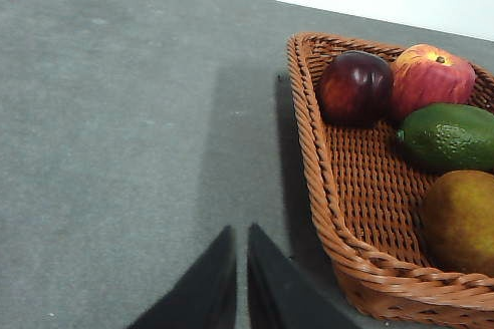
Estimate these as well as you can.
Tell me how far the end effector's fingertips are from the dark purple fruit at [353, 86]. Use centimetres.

roughly 26.7 centimetres

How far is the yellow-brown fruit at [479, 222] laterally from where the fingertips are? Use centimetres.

12.9 centimetres right

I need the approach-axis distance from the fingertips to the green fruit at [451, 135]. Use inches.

roughly 8.2 inches

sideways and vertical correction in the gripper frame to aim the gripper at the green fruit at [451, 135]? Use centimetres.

15.2 centimetres right, then 5.1 centimetres down

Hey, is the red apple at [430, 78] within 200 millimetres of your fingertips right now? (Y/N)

N

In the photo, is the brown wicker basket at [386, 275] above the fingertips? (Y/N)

N

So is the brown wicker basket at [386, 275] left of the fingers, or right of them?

right

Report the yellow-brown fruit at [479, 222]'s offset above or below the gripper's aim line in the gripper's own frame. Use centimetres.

6.5 centimetres down

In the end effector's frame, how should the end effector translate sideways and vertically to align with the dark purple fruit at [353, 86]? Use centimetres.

8.8 centimetres right, then 2.5 centimetres down

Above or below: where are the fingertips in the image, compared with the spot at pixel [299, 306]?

above

